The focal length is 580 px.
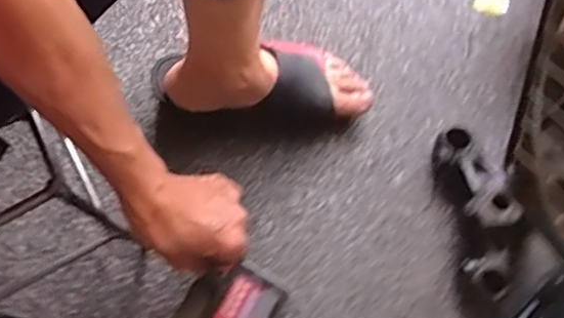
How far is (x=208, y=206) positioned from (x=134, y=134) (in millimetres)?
90

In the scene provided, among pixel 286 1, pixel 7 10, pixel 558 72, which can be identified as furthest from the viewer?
pixel 286 1

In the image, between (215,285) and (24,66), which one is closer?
(24,66)

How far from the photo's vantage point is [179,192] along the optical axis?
45.6cm

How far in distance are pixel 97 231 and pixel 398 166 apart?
1.143 ft

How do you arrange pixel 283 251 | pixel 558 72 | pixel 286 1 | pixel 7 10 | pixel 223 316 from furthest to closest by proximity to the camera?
pixel 286 1, pixel 283 251, pixel 223 316, pixel 558 72, pixel 7 10

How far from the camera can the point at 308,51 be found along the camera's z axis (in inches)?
26.14

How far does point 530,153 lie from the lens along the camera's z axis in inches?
17.85

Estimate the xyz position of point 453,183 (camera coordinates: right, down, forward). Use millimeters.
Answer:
(190, 27, 647)

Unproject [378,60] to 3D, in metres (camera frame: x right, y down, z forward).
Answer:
(0.117, -0.120, 0.712)

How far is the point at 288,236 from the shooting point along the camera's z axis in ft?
2.13

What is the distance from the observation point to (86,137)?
0.38 metres

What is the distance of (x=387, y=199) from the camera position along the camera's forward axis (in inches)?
26.13

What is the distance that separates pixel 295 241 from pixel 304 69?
0.19m

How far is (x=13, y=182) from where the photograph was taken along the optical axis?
0.66 m

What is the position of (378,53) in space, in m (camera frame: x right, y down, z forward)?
(0.117, -0.128, 0.713)

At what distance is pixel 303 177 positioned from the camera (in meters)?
0.66

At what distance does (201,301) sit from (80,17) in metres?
0.30

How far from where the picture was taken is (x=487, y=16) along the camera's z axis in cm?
71.9

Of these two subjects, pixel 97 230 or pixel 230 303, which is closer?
pixel 230 303

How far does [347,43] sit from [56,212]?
0.40m

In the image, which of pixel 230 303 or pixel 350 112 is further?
pixel 350 112

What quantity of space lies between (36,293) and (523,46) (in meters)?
0.64
